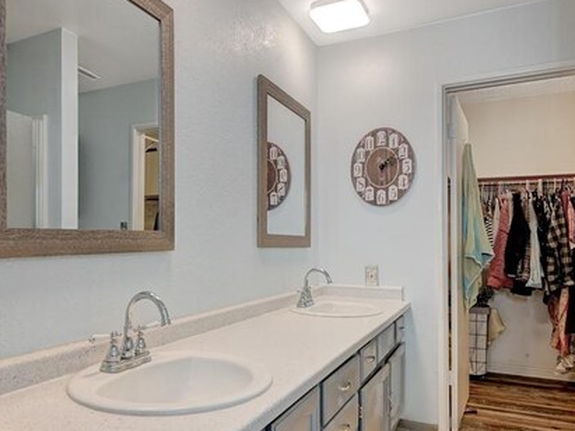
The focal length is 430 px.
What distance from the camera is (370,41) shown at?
279 centimetres

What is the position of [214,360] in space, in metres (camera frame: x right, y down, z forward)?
(-0.21, 0.41, 1.20)

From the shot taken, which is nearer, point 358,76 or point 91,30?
point 91,30

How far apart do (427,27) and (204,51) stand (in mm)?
1546

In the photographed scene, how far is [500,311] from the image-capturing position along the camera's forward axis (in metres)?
3.76

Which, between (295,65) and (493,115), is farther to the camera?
(493,115)

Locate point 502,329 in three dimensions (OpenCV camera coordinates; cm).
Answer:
(177, 95, 368)

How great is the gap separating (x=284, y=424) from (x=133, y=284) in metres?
0.63

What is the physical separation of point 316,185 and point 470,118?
1951mm

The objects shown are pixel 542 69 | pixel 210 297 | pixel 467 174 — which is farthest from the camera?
pixel 467 174

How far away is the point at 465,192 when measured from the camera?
294 cm

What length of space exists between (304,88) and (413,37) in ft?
2.30

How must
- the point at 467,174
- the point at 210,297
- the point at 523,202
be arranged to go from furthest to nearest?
the point at 523,202 → the point at 467,174 → the point at 210,297

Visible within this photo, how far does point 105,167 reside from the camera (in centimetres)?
124

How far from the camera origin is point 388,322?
1.97 m

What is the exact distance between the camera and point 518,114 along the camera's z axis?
12.6 ft

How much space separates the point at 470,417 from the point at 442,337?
73 cm

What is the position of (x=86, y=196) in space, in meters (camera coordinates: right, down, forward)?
(-0.56, -0.05, 1.18)

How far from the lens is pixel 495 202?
12.0 ft

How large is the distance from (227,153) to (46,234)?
2.99 feet

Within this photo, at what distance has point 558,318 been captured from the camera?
333 centimetres

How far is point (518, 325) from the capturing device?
3703 mm

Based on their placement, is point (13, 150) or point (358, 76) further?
point (358, 76)
